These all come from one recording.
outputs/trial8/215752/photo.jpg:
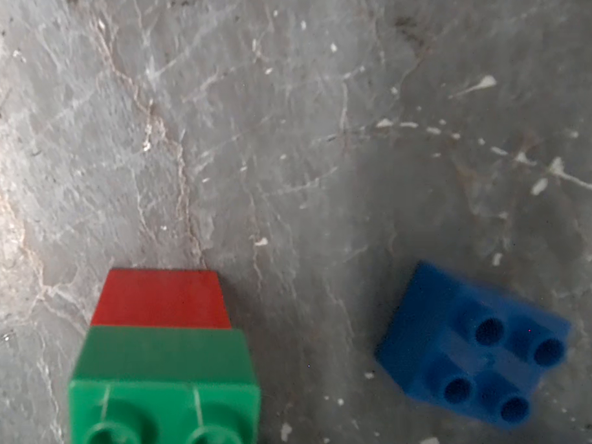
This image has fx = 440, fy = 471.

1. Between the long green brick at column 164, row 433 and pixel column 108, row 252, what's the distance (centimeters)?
6.6
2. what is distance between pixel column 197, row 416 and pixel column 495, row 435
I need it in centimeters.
12.9
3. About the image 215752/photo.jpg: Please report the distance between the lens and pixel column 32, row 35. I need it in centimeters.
10.2
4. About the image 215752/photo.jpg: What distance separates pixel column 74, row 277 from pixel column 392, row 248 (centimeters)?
9.4
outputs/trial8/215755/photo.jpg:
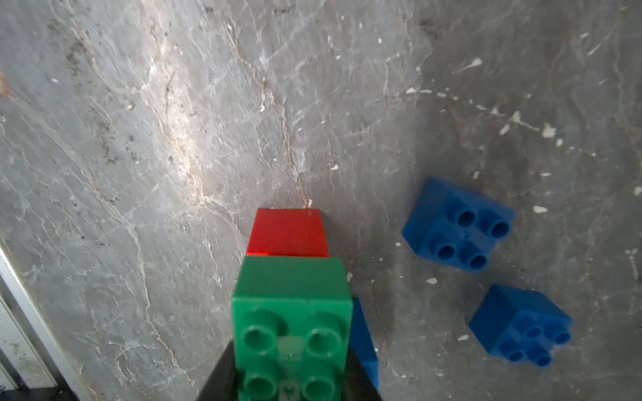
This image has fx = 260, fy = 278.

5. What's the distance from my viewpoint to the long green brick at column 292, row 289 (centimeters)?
6.8
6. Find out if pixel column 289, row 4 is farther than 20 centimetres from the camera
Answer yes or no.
no
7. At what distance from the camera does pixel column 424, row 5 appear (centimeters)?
10.8
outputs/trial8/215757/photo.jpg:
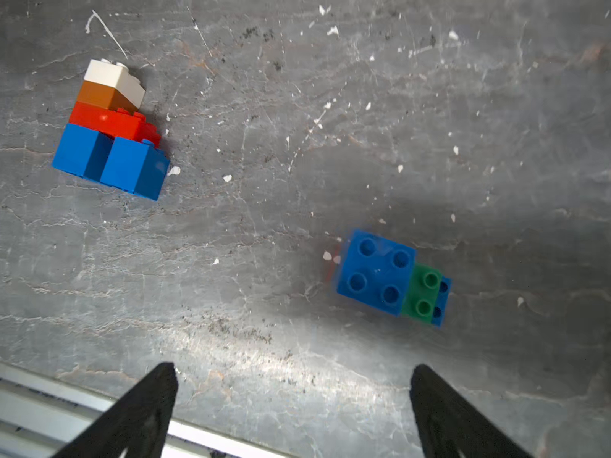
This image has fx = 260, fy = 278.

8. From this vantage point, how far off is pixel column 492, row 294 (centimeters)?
21.4
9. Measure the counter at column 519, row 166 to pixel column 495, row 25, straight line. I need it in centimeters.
12.8
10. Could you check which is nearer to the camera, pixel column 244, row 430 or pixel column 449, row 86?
pixel column 244, row 430
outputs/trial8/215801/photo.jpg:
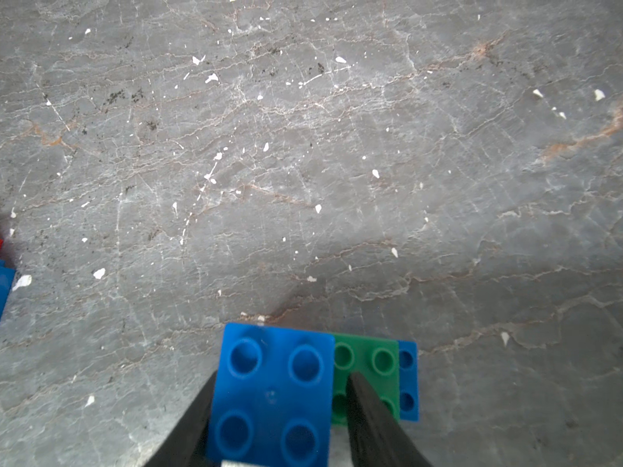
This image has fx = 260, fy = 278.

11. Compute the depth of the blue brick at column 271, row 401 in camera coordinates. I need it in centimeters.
6.7
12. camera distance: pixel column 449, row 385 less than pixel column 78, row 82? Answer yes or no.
yes
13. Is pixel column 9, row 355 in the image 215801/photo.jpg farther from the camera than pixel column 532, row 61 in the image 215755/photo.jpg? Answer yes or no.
yes
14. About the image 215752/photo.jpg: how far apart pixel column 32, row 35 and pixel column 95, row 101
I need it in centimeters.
2.2
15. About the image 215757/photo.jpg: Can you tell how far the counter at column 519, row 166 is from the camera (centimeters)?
22.7
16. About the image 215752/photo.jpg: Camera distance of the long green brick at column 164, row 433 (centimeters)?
6.7
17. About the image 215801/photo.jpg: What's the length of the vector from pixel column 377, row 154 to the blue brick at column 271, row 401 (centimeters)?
17.8
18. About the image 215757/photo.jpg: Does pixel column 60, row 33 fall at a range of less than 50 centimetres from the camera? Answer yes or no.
yes
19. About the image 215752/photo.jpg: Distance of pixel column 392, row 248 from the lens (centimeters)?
14.0
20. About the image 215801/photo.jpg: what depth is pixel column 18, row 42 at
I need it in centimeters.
22.0
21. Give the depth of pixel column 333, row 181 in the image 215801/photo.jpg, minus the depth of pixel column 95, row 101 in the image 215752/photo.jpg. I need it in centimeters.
8.6
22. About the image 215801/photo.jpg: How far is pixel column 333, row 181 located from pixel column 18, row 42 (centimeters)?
31.4
